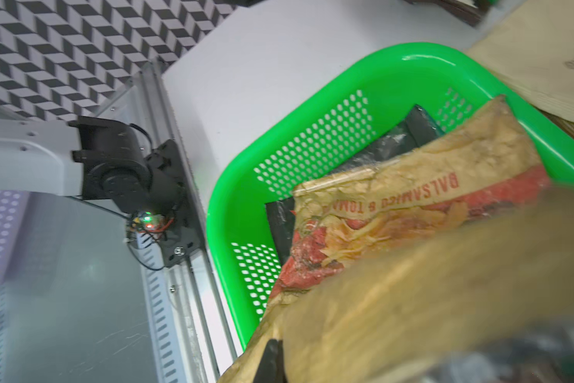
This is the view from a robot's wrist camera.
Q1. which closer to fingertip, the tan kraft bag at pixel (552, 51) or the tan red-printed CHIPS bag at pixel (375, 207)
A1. tan red-printed CHIPS bag

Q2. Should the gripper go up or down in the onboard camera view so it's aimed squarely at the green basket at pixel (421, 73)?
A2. up

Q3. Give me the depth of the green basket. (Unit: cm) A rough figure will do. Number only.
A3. 23

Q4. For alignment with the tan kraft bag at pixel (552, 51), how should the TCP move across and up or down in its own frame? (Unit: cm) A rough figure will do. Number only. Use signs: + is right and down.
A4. 28, -10

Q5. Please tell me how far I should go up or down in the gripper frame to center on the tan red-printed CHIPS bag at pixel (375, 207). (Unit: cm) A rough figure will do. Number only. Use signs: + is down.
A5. 3

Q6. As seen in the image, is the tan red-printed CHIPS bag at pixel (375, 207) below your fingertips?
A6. no

